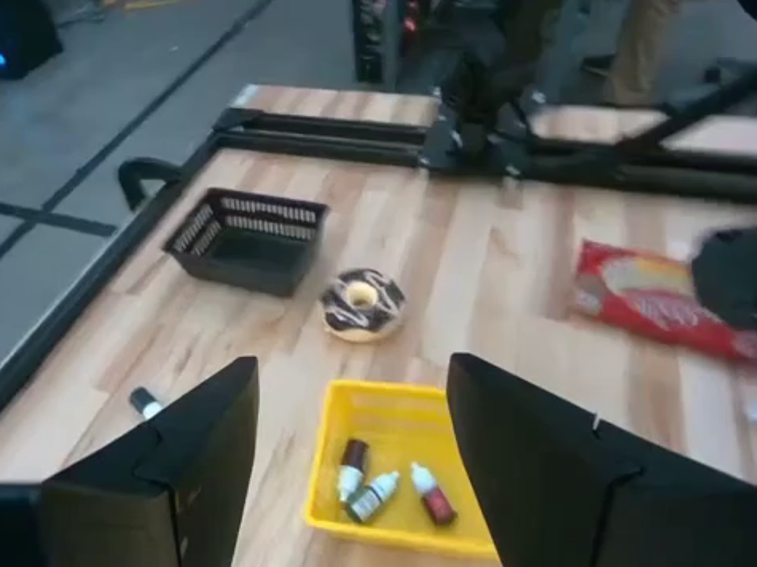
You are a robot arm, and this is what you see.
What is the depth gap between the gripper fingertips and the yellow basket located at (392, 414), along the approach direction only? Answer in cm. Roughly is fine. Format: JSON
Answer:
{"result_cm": 26}
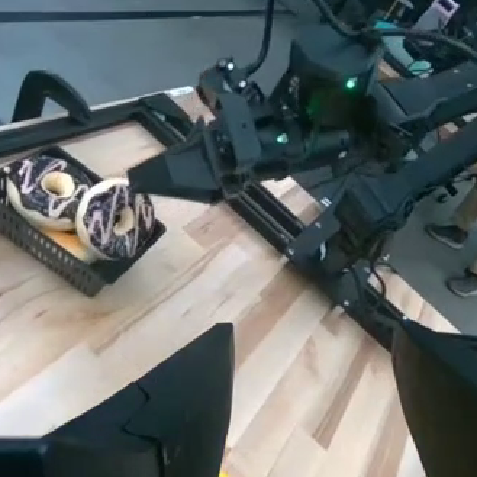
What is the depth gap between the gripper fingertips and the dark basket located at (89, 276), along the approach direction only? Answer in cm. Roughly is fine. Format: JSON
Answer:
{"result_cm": 33}
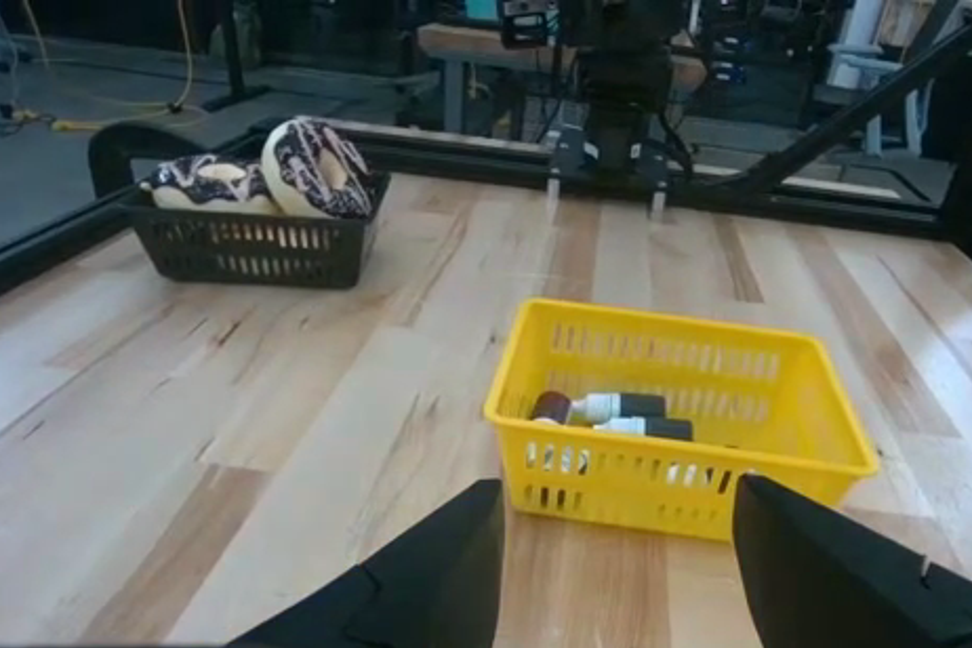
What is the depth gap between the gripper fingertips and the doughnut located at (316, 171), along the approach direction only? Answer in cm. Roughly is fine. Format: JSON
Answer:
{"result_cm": 38}
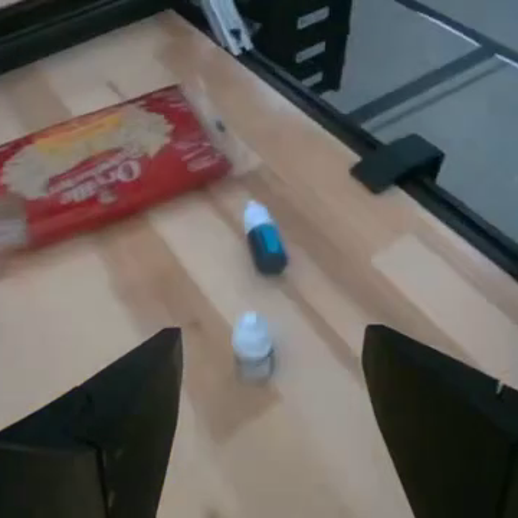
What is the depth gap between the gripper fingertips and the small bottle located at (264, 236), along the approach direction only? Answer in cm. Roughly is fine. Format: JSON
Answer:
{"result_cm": 15}
